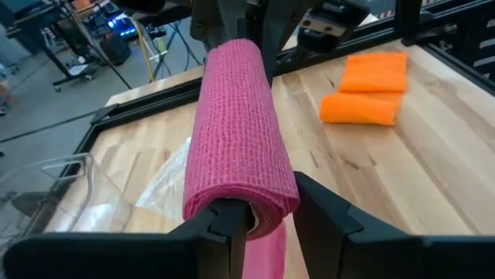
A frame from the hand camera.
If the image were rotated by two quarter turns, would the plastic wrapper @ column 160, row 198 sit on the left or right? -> right
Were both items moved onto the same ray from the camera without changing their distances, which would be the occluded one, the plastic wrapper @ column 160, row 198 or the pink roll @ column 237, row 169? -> the plastic wrapper
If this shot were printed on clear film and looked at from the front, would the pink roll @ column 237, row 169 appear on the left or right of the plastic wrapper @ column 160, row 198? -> right
